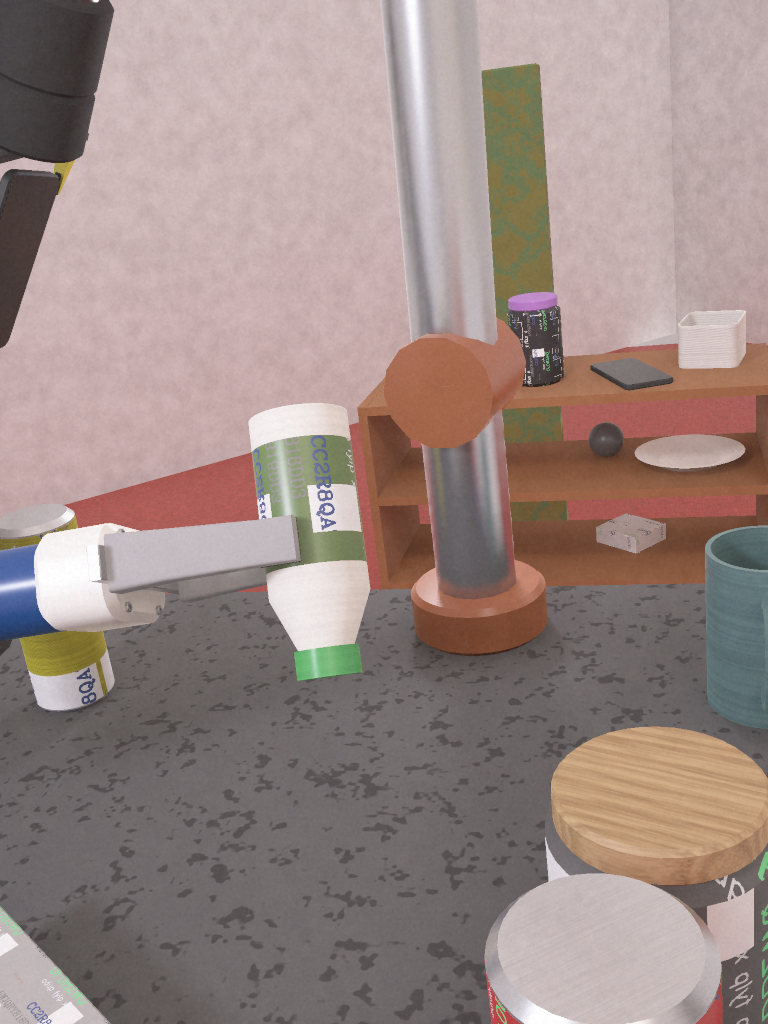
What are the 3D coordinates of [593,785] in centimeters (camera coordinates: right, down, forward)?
(7.7, 10.0, 38.6)

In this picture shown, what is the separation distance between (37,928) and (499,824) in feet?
0.769

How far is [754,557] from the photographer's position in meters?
0.627

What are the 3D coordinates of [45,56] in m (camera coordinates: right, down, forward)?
(-0.218, -0.293, 0.680)

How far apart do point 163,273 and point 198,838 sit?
10.974ft

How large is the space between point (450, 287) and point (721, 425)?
10.509ft

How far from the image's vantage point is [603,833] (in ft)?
1.183

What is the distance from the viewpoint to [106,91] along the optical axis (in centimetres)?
344.2

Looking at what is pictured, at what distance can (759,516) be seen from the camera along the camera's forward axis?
167.5 centimetres

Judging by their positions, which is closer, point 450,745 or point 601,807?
point 601,807

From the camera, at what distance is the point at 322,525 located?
472mm

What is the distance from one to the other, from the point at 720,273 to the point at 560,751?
14.815 feet

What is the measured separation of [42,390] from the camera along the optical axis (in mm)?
3565

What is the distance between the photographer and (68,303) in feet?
11.617

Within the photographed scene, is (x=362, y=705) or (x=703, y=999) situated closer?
(x=703, y=999)

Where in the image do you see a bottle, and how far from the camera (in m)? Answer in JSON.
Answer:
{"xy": [328, 532], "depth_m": 0.472}

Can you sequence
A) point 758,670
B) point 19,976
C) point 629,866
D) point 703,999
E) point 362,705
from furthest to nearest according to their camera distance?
point 362,705, point 758,670, point 19,976, point 629,866, point 703,999

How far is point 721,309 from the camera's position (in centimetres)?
477.4
